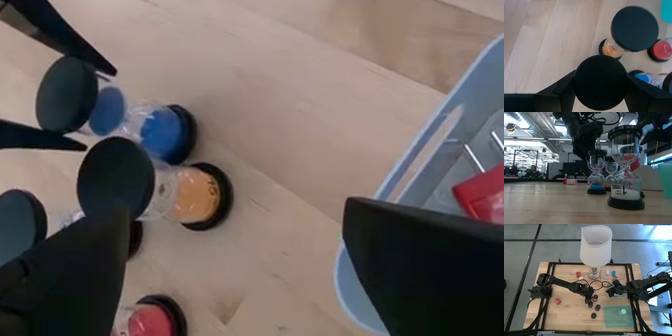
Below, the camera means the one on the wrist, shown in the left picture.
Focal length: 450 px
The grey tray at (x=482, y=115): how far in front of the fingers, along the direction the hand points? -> 11.9 cm.
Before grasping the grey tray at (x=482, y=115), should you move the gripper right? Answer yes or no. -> Yes.
